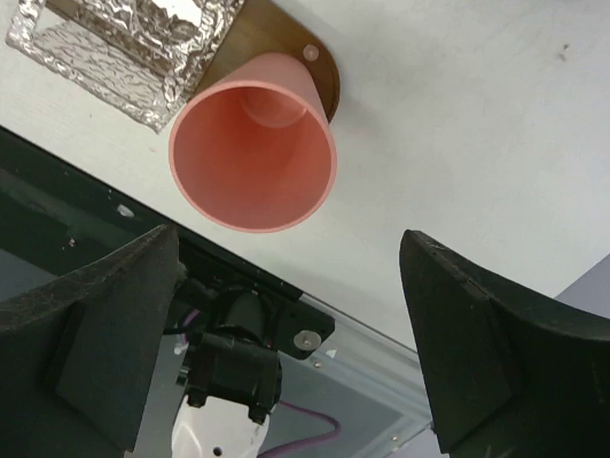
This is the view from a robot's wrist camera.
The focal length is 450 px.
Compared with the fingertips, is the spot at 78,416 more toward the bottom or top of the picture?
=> bottom
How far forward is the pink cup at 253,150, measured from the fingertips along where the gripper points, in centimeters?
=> 14.6
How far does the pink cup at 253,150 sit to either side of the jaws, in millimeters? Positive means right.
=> -27
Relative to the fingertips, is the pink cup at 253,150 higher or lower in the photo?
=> higher
